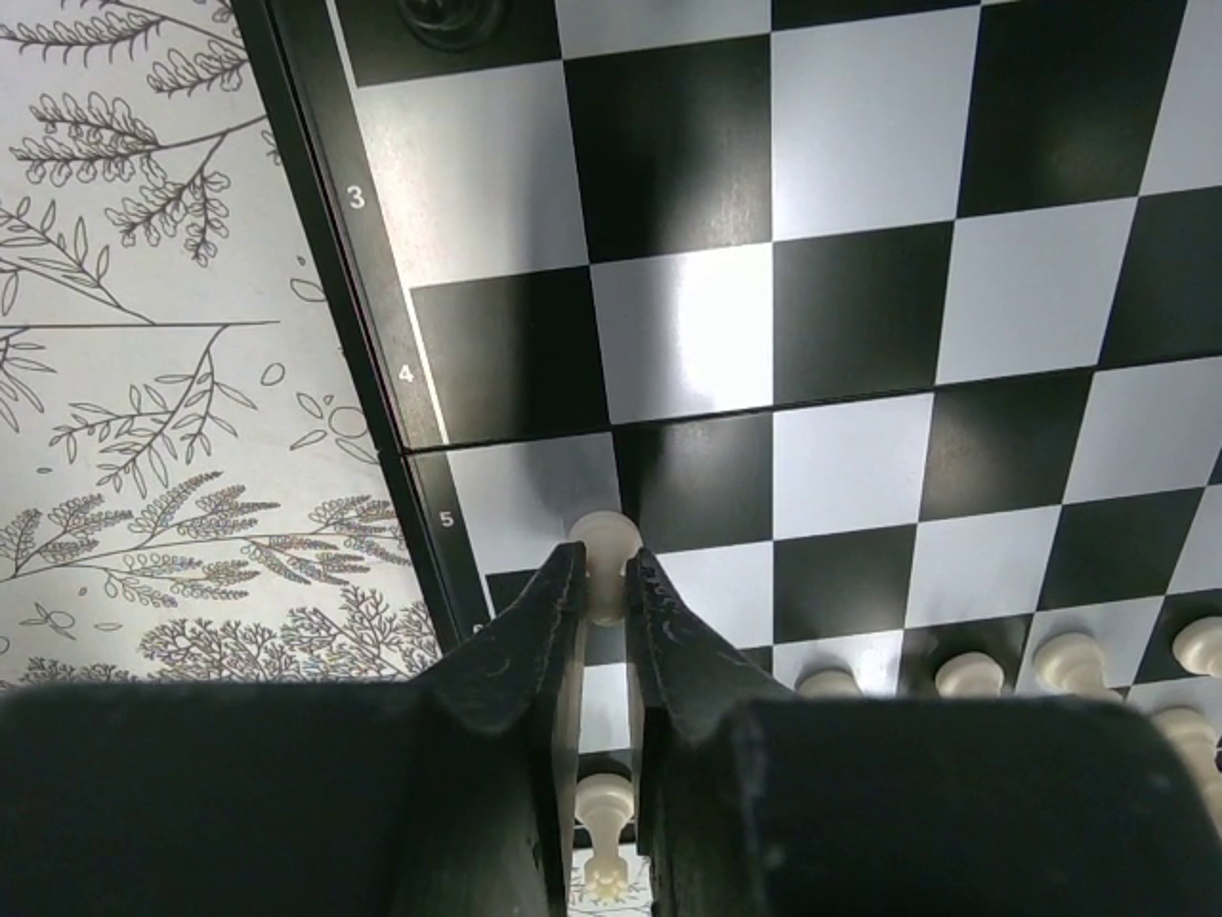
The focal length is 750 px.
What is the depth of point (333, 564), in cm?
18.0
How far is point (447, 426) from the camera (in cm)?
14.4
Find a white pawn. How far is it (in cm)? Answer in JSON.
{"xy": [1072, 658], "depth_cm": 17.8}
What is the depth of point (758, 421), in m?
0.146
